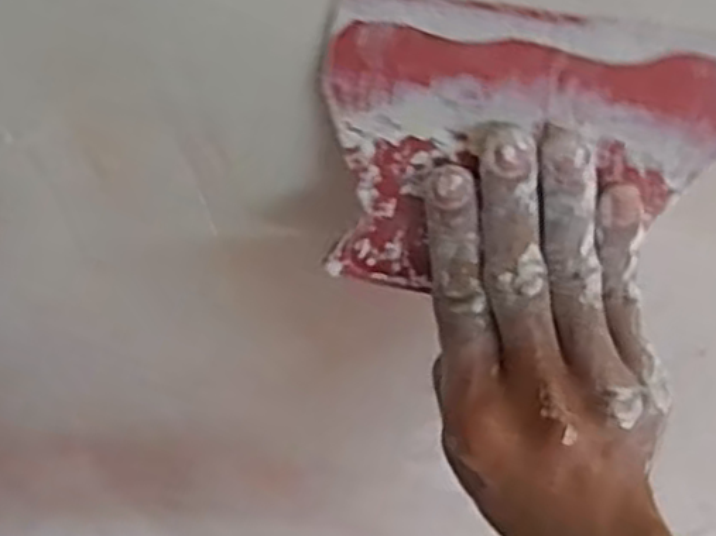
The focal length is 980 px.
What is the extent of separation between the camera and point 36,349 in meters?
0.46

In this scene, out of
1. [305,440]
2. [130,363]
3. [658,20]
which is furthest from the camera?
[305,440]

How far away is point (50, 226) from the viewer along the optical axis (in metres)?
0.38

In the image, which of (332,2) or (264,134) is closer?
(332,2)

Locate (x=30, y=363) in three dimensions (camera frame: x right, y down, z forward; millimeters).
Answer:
(-161, 47, 471)

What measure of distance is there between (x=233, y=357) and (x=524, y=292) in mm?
172

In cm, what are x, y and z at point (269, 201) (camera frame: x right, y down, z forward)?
(-3.2, -2.4, 34.7)

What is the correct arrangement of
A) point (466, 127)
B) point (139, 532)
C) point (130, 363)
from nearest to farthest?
1. point (466, 127)
2. point (130, 363)
3. point (139, 532)

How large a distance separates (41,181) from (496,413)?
0.614ft

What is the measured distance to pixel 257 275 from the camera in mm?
381

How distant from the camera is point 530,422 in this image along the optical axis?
29.4cm

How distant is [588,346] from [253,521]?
348 mm

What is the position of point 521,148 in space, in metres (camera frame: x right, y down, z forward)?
(0.049, -0.036, 0.299)

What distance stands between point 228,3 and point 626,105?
123 millimetres

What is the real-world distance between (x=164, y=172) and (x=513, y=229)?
0.417ft

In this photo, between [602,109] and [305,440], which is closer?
[602,109]

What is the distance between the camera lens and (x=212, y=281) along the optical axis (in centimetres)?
39.3

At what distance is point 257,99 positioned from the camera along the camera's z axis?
1.030ft

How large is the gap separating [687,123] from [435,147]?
75mm

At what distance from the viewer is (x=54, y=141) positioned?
0.34 metres

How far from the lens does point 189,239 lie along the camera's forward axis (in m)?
0.38

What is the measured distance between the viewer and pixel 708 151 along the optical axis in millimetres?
307
